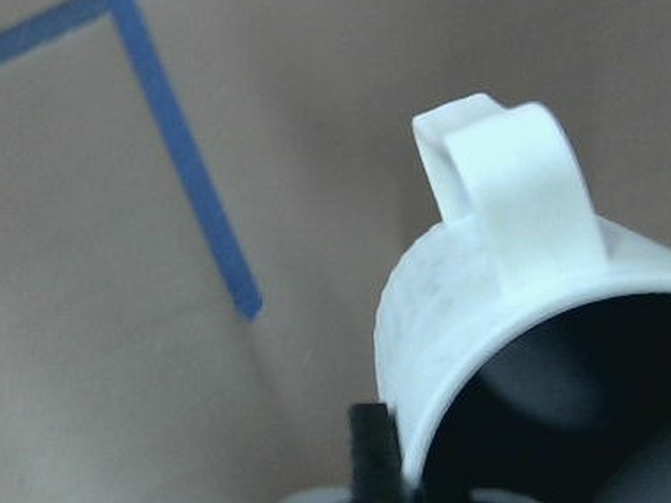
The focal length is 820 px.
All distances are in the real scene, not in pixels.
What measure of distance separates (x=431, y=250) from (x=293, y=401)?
111mm

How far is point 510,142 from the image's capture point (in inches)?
5.48

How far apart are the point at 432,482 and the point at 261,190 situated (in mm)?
157

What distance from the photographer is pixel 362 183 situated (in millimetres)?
273

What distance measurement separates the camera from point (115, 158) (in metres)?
0.271

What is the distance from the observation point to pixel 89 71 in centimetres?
26.8

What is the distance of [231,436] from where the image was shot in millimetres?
281

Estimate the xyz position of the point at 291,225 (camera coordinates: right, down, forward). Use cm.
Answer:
(-1.5, -0.9, 27.4)

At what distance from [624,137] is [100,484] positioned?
0.210 m

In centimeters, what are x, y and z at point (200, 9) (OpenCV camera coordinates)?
(-4.5, -8.0, 26.6)

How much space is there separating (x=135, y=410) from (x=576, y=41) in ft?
0.628

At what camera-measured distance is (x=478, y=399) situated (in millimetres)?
223

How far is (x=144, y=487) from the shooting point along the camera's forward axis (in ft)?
0.925

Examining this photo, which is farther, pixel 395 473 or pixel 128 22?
pixel 128 22

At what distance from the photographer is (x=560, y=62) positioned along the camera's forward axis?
0.269 meters

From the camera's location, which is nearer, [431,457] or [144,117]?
[431,457]

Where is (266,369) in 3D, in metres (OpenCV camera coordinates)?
(-0.023, 0.039, 0.279)

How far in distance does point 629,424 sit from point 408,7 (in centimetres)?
14.6

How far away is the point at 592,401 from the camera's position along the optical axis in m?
0.210

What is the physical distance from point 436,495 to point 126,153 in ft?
0.592

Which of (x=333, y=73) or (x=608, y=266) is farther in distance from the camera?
(x=333, y=73)
